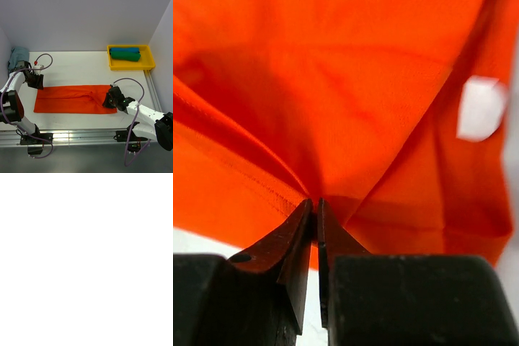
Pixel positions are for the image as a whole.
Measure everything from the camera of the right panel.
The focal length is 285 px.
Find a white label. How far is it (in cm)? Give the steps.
Location: (482, 108)
Opposite edges: (477, 141), (488, 77)
Apparent size = sqrt((488 - 477)^2 + (141 - 77)^2) = 65 px
Actual size: about 2.9 cm
Distance from the camera = focal length * actual size / apparent size = 285 * 2.9 / 65 = 12.7 cm
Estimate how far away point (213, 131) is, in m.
0.181
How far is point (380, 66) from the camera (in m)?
0.144
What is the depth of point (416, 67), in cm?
13.7
